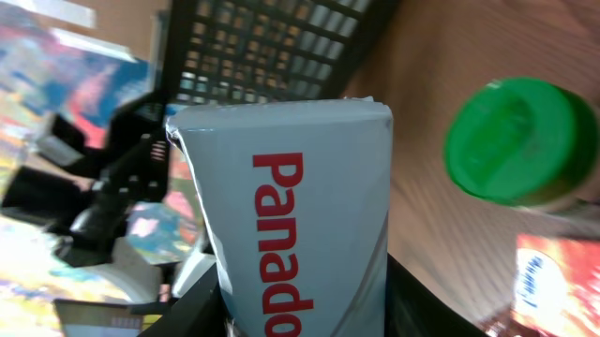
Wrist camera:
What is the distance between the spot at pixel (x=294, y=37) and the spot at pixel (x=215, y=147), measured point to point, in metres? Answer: Just about 0.368 m.
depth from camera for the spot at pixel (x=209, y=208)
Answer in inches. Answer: The depth is 2.7 in.
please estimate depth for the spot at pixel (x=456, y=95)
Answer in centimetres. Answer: Roughly 28.2 cm.
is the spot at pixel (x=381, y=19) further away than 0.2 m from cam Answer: yes
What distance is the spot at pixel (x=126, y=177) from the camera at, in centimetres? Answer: The spot at pixel (x=126, y=177) sits about 30.6 cm away.
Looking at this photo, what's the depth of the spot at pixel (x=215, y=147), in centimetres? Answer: Approximately 6.6 cm.
